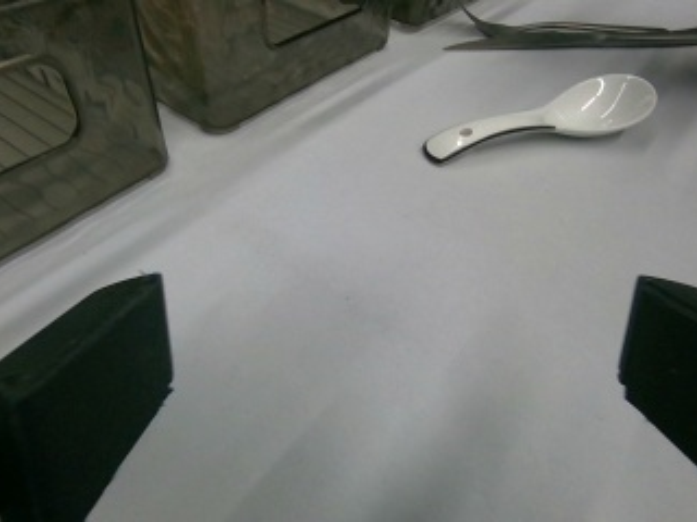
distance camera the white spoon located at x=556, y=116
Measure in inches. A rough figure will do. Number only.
10
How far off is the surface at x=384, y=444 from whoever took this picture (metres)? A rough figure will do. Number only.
0.14
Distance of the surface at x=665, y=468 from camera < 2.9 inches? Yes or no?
No
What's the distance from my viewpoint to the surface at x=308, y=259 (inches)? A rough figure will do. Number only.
7
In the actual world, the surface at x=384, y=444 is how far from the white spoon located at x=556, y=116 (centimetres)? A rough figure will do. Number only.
20
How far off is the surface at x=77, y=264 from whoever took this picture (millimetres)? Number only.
169
